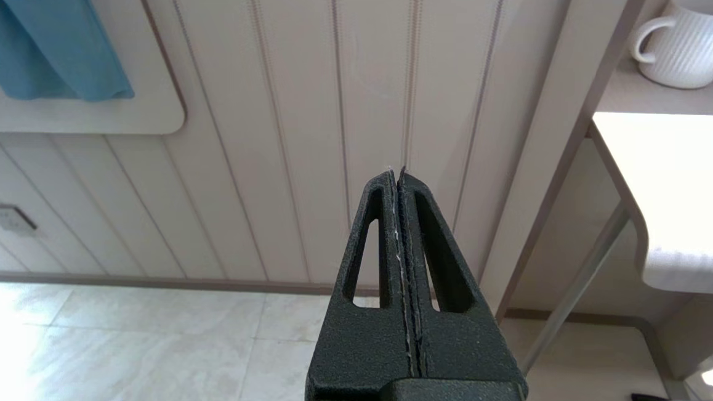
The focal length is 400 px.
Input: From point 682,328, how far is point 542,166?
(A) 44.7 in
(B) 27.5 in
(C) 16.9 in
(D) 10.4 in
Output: B
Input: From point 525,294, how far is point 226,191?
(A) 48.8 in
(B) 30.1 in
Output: B
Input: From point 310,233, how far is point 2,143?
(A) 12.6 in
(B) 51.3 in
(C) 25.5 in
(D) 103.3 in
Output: C
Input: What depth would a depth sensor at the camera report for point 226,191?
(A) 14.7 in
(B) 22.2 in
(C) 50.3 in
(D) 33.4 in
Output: D
